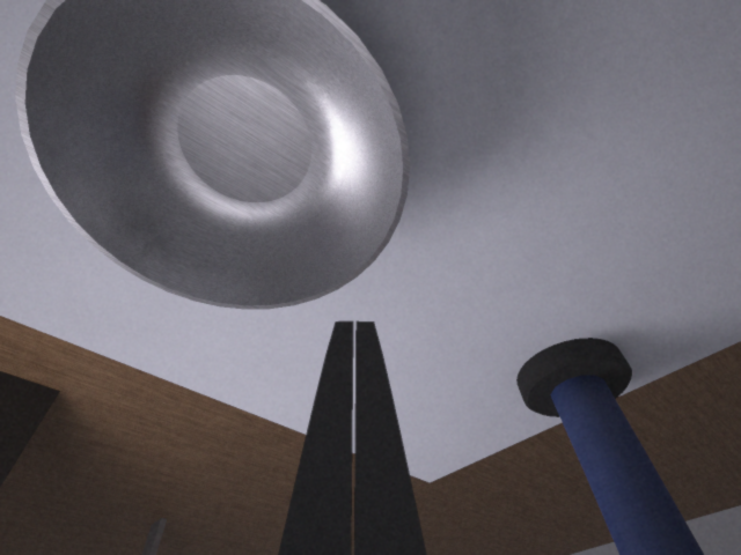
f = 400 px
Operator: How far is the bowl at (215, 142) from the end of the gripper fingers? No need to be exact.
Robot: 13 cm.
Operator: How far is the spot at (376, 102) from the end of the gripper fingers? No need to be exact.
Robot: 10 cm.
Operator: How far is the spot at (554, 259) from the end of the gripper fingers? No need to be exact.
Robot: 18 cm.
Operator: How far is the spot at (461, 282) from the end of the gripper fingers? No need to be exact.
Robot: 15 cm.
